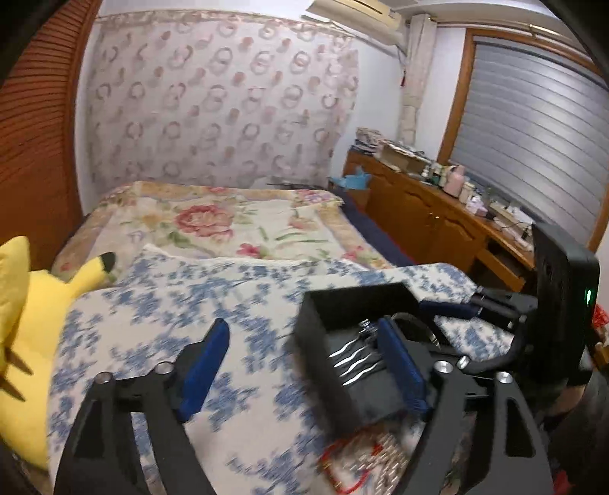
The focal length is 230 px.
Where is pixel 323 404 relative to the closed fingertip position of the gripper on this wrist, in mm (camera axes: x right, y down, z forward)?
(17, 91, 43)

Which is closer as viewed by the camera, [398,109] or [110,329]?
[110,329]

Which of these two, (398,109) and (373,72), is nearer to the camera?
(373,72)

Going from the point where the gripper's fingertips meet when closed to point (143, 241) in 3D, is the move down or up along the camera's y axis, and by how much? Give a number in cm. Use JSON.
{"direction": "up", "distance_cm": 9.7}

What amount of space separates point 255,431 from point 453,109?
226.3cm

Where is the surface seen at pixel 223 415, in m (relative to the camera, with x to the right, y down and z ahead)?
(-0.066, 0.126, 0.151)

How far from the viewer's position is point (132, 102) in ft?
3.61

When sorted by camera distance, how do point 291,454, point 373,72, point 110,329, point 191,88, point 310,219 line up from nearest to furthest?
1. point 291,454
2. point 110,329
3. point 310,219
4. point 191,88
5. point 373,72

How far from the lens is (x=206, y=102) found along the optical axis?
4.537ft

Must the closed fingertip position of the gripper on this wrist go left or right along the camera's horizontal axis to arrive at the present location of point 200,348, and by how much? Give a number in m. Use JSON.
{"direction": "left", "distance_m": 0.044}

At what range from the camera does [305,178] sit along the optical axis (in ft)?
6.89

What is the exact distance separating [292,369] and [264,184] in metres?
2.00

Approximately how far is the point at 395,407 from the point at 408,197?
1.63 meters

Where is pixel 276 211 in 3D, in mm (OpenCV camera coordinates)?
(-137, -230, 1123)

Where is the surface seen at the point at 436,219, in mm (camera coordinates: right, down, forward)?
(865, -260, 1350)

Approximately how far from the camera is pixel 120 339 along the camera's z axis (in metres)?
0.17

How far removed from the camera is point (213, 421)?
14.4 centimetres

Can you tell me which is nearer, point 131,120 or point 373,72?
point 131,120

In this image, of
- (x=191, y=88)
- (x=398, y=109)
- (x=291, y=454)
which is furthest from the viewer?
(x=398, y=109)

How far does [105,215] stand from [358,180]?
1.78 m

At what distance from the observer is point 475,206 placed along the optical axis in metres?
1.17

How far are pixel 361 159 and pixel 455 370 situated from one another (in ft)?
7.14

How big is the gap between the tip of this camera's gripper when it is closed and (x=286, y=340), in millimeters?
111

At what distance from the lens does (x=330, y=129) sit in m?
1.87

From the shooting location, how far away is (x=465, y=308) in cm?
17.3

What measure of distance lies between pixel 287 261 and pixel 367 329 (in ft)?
1.90

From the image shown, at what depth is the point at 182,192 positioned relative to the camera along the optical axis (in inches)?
41.98
